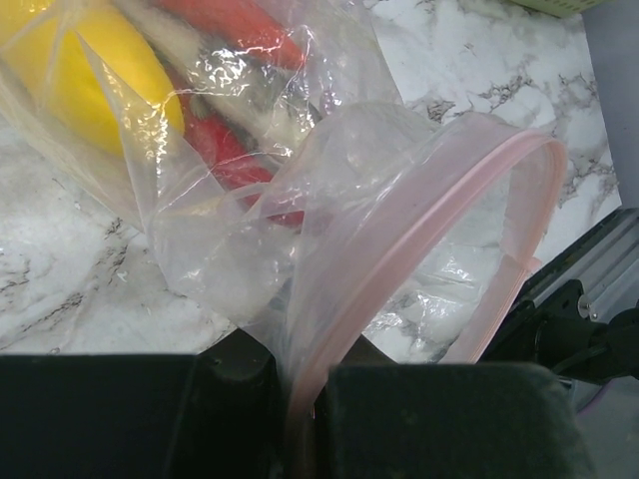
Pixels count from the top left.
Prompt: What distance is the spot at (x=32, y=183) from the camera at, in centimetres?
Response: 20.6 centimetres

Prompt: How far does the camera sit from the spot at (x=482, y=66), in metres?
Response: 0.402 metres

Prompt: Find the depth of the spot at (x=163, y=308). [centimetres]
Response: 23.9 centimetres

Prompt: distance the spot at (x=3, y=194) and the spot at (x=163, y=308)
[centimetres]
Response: 10.2 centimetres

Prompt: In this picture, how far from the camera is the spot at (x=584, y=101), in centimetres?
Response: 50.8 centimetres

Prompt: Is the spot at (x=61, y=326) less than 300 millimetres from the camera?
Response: yep

